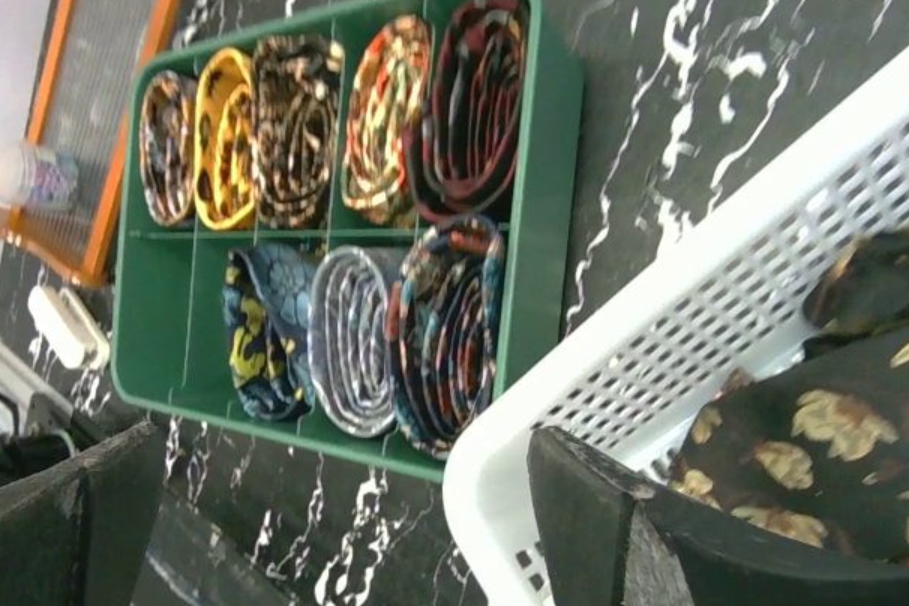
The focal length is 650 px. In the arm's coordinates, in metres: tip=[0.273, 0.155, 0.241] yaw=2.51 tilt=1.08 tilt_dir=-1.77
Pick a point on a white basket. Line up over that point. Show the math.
White basket: pixel (899, 162)
Going straight down, the gripper lands at: (589, 417)
Offset right in the picture: about 0.108 m
Offset up in the picture: about 0.081 m
Picture right, in the arm's axes = (cos(yaw), sin(yaw)) = (cos(2.51), sin(2.51)) = (-0.807, 0.590)
Picture up, in the arm's axes = (-sin(yaw), cos(yaw)) = (-0.590, -0.807)
Move = offset right * picture right + offset up * picture up = 0.108 * (-0.807, 0.590) + 0.081 * (-0.590, -0.807) = (-0.135, -0.002) m
Target = tip + move = (0.273, 0.155) + (-0.135, -0.002) = (0.138, 0.153) m
Distance to move = sqrt((-0.135)^2 + (-0.002)^2) = 0.135 m
Lined up before the move (within 0.02 m)? 0.135 >= 0.02, so no
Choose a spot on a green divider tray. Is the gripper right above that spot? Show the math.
Green divider tray: pixel (171, 369)
Going straight down, the gripper lands at: (589, 417)
Offset right in the picture: about -0.302 m
Offset up in the picture: about 0.030 m
Picture right, in the arm's axes = (cos(yaw), sin(yaw)) = (cos(2.51), sin(2.51)) = (-0.807, 0.590)
Picture up, in the arm's axes = (-sin(yaw), cos(yaw)) = (-0.590, -0.807)
Move = offset right * picture right + offset up * picture up = -0.302 * (-0.807, 0.590) + 0.030 * (-0.590, -0.807) = (0.226, -0.202) m
Target = tip + move = (0.273, 0.155) + (0.226, -0.202) = (0.499, -0.047) m
Distance to move = sqrt(0.226^2 + (-0.202)^2) = 0.303 m
Lined up (within 0.02 m)? 0.303 >= 0.02, so no
